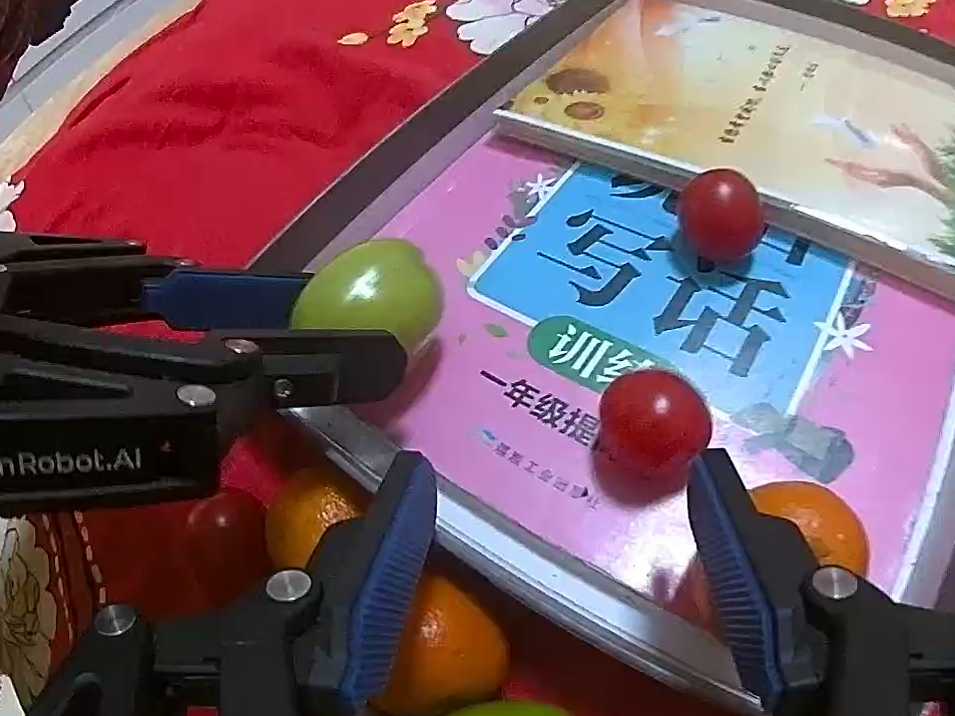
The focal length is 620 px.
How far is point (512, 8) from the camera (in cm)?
32.4
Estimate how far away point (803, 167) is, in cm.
21.9
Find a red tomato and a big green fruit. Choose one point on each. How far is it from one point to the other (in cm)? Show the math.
Red tomato: at (721, 208), depth ~ 19.1 cm
Big green fruit: at (375, 285), depth ~ 16.9 cm
Gap across the image ~ 10.7 cm
Depth gap = 19.1 - 16.9 = 2.2 cm
Distance = sqrt(gap across the image**2 + depth gap**2) = sqrt(10.7**2 + 2.2**2) = 10.9 cm
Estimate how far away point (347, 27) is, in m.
0.328
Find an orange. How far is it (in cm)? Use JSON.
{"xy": [453, 647], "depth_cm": 12.0}
